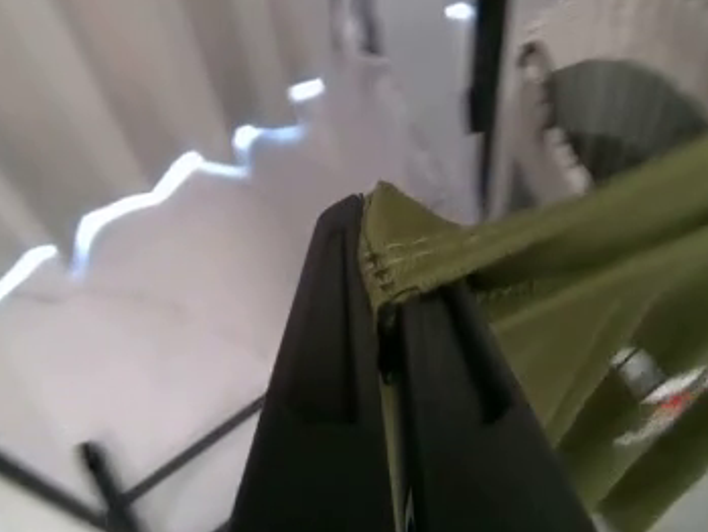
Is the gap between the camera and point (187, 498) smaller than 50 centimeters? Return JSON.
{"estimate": false}

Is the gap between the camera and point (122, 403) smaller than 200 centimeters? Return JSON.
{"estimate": true}

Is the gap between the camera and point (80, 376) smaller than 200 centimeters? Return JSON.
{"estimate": true}

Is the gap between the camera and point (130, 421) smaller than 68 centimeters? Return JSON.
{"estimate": false}

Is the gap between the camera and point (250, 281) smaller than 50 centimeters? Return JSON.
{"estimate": false}

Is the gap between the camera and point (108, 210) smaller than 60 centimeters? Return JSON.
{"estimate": false}

